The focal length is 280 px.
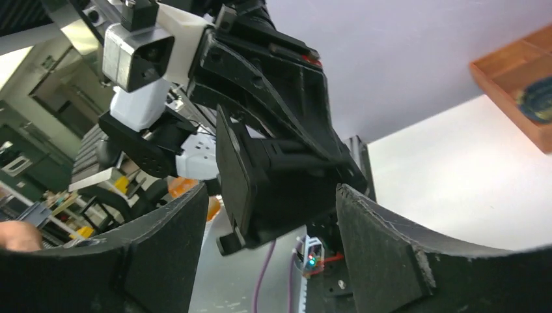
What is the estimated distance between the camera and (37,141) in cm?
445.4

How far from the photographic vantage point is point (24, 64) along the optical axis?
4283 millimetres

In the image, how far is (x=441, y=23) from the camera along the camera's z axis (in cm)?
54.4

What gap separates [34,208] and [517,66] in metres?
3.62

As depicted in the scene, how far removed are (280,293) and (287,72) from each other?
1.338 ft

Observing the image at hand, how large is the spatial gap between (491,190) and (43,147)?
18.906 feet

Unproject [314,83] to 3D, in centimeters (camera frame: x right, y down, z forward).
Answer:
(3.2, -6.1, 23.0)

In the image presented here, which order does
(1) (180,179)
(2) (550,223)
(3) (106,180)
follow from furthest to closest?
(1) (180,179), (3) (106,180), (2) (550,223)

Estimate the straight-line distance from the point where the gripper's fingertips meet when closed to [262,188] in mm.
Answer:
16

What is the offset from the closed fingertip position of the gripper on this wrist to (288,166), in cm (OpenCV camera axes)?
(1.0, -1.1, 3.2)

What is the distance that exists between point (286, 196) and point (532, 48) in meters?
0.60

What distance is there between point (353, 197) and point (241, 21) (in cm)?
15.4

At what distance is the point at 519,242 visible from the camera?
13.22 inches

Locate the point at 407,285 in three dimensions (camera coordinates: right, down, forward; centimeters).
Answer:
(3.4, 3.2, 7.1)

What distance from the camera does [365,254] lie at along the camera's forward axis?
0.10 metres

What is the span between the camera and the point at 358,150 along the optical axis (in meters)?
0.67

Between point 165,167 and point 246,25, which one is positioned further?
point 165,167

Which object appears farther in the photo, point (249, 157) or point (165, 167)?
point (165, 167)

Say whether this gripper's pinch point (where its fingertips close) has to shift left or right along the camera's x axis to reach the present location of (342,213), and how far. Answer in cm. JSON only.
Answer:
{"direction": "right", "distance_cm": 3.5}

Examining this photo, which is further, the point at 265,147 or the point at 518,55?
the point at 518,55

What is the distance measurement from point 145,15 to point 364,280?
19.4 cm

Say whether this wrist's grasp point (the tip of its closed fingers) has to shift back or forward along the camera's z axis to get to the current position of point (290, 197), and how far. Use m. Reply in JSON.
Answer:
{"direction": "forward", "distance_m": 0.051}

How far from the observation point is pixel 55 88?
451.2cm

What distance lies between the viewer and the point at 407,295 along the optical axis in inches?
2.79

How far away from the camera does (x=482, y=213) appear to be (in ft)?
1.27

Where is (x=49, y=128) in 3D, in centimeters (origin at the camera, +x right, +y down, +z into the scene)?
(-365.2, -47.5, 451.4)

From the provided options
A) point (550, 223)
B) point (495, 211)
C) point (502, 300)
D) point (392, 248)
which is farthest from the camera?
point (495, 211)
